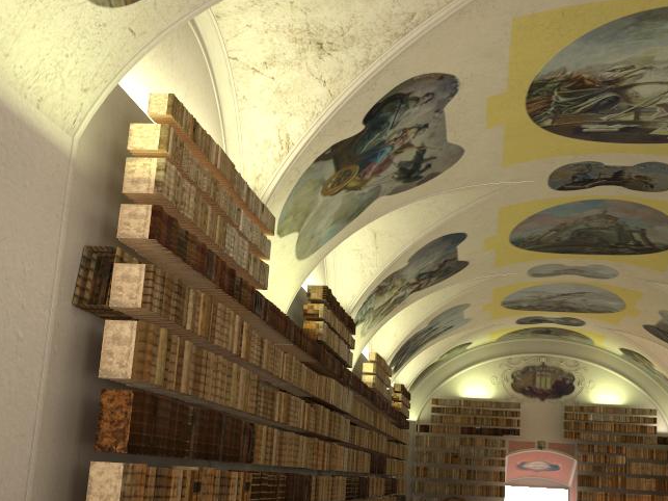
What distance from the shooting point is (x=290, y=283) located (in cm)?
1443

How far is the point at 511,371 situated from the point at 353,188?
23.5 metres

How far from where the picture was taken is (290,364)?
12741mm

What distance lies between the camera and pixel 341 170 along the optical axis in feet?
42.7

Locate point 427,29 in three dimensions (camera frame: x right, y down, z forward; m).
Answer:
(1.08, -2.53, 10.63)

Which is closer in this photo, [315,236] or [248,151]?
[248,151]

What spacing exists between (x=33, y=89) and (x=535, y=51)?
24.0ft

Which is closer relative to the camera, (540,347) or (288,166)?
(288,166)

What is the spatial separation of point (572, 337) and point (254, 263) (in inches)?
1046

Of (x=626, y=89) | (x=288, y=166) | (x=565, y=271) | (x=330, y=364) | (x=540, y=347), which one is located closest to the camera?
(x=288, y=166)

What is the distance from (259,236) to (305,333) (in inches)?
134

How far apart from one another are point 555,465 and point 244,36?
29.0 meters

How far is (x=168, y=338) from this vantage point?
7.80 m

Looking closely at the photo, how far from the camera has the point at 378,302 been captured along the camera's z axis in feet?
68.3

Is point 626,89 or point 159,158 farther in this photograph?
point 626,89

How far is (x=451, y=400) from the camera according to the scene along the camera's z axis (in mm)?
35025

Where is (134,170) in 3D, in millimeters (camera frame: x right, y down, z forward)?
(-1627, -648, 7642)

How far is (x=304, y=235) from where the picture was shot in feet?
45.3

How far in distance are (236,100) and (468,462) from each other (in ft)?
84.6

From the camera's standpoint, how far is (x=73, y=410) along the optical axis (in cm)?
753

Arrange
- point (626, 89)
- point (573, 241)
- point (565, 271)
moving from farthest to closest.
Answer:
point (565, 271), point (573, 241), point (626, 89)

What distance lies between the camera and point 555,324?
1297 inches

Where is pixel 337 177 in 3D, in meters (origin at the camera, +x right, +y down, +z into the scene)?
(0.05, -1.04, 13.10)
